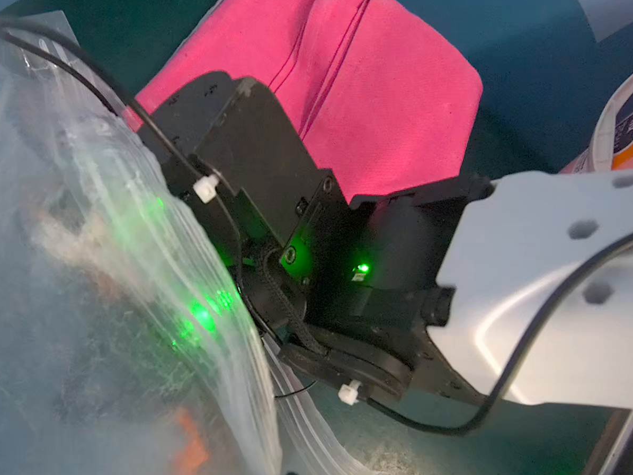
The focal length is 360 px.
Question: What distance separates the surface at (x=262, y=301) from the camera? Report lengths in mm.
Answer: The depth of the surface at (x=262, y=301) is 163 millimetres.

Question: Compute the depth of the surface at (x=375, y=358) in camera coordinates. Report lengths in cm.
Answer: Measured from the camera, the surface at (x=375, y=358) is 13.9 centimetres away.

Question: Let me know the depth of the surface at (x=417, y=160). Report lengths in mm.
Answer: The distance between the lens and the surface at (x=417, y=160) is 342 millimetres.

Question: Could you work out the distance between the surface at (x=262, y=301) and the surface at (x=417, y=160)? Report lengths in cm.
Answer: The 3D distance between the surface at (x=262, y=301) and the surface at (x=417, y=160) comes to 23.1 centimetres.

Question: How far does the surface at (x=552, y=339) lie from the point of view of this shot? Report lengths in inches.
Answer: The z-distance from the camera to the surface at (x=552, y=339) is 3.7 inches.

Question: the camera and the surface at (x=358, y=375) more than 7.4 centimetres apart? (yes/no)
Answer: Yes.

